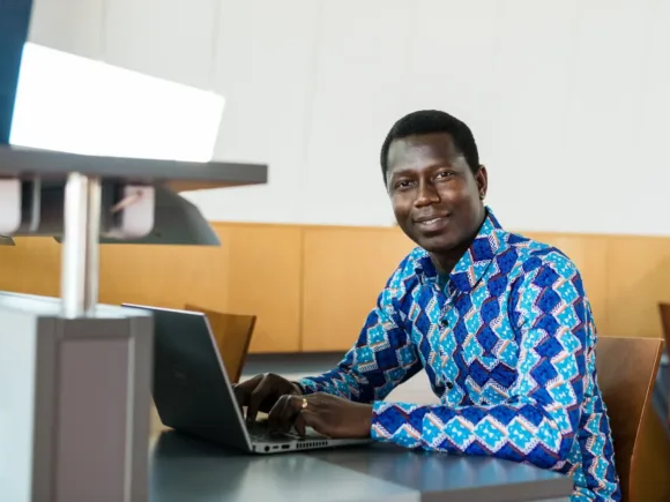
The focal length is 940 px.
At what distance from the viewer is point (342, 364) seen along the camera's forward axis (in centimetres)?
187

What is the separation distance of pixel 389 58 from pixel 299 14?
44cm

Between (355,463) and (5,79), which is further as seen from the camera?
(355,463)

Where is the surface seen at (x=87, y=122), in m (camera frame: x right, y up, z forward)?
(-0.32, 0.17, 1.21)

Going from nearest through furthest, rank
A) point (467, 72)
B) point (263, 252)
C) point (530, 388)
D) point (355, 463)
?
point (355, 463) → point (530, 388) → point (263, 252) → point (467, 72)

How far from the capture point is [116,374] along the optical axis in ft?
2.35

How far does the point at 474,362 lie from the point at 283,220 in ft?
7.13

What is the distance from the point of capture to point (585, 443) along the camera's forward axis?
1.60 metres

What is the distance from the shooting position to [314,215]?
3843 mm

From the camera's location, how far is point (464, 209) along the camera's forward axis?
1.76m

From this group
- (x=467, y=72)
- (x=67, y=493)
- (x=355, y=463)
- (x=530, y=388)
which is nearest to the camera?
(x=67, y=493)

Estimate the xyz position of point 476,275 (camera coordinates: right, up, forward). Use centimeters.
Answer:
(26, -4, 170)

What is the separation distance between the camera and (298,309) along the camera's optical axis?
3.34m

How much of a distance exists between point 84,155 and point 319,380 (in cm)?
110

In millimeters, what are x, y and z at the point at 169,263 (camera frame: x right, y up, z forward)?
(-556, -43, 3135)

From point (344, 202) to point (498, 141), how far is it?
32.6 inches

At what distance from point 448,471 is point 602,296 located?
115 inches

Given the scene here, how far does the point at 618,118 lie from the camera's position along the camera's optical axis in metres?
4.46

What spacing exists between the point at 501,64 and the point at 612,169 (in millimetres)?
751

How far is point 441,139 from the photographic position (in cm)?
176

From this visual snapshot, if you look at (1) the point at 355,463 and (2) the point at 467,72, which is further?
(2) the point at 467,72

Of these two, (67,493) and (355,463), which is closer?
(67,493)

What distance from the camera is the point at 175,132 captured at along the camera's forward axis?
172 centimetres
